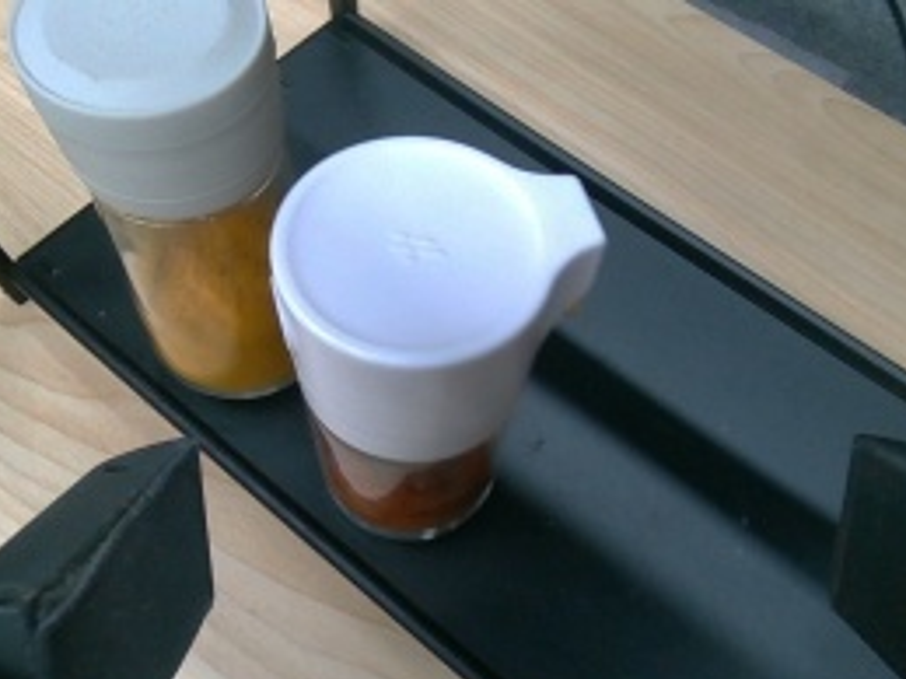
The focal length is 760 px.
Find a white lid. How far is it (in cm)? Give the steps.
Location: (145, 71)
Edges: (40, 110), (278, 110)
Apparent span = 278 − 40 = 238 px
True span ≈ 5.2 cm
Distance from the camera = focal length × true span ÷ apparent span = 760 × 5.2 ÷ 238 = 16.6 cm
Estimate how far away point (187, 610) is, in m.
0.089
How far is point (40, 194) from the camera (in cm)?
33.3
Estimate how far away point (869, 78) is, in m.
1.266
